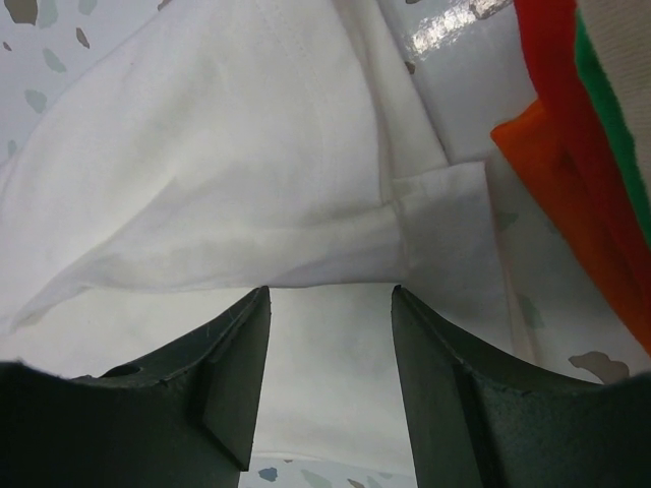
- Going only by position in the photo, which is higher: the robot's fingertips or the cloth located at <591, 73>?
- the cloth located at <591, 73>
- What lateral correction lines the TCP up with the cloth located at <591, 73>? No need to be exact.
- 4 cm right
